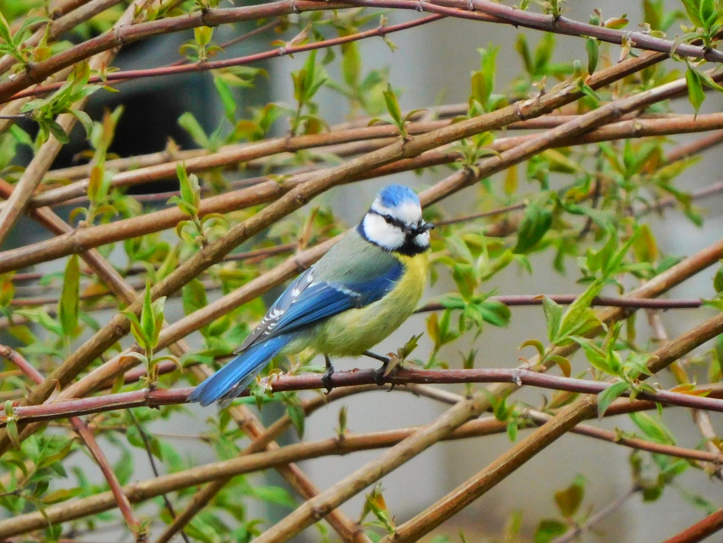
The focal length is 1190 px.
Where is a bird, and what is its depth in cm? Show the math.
Pixel: (341, 297)
Opposite edges: (202, 403), (429, 223)
Apparent span = sqrt((429 - 202)^2 + (403 - 223)^2) = 290 px
Physical span: about 11.0 cm
Distance = focal length * physical span / apparent span = 1190 * 11.0 / 290 = 45.1 cm
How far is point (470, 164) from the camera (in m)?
0.408
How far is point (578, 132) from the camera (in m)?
0.399
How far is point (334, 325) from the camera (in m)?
0.447
